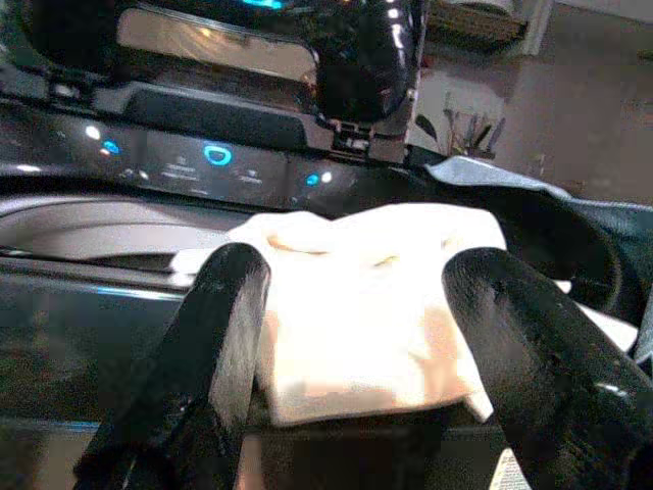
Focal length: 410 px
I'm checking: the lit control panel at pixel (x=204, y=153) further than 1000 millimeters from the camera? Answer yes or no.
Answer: No
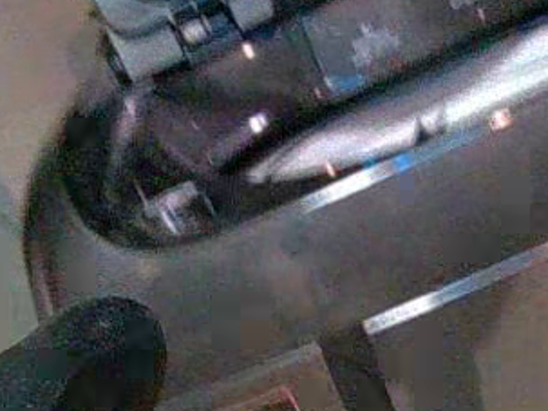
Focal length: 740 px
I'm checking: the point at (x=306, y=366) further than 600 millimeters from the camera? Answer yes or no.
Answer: No
